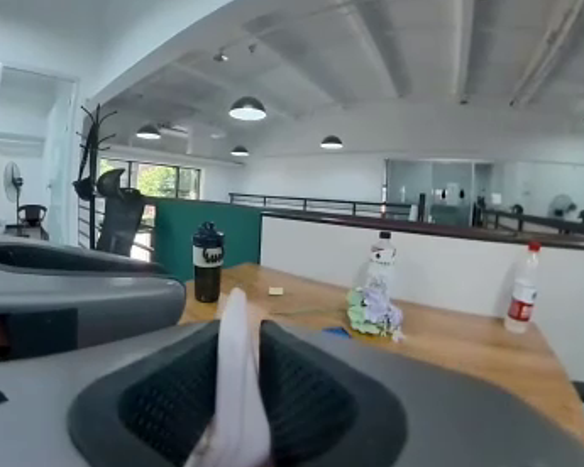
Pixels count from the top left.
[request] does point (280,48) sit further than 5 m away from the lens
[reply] no
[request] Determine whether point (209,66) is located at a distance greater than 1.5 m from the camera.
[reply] yes
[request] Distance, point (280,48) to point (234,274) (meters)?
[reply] 3.97 m
